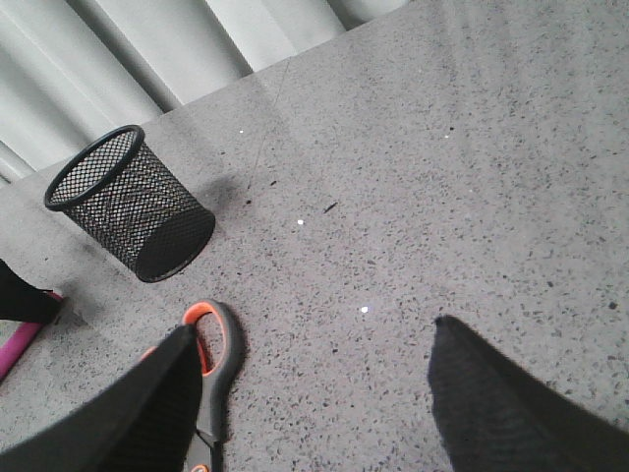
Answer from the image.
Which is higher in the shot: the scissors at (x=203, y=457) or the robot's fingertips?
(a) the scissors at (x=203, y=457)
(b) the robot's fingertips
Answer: b
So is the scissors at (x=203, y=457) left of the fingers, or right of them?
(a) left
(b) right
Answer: a
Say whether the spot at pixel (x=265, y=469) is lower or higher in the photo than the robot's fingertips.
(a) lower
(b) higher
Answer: a
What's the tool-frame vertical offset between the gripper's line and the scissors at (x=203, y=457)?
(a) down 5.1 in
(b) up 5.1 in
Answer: a
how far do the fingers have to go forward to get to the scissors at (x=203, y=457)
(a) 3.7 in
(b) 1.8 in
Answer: a
